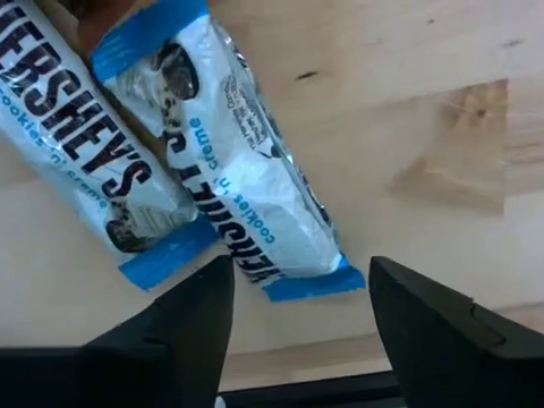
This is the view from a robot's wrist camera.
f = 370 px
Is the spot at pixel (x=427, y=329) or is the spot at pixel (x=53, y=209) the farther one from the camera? spot at pixel (x=53, y=209)
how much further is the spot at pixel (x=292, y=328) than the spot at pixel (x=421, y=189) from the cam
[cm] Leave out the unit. 2.3
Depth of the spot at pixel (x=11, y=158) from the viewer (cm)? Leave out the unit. 10.4
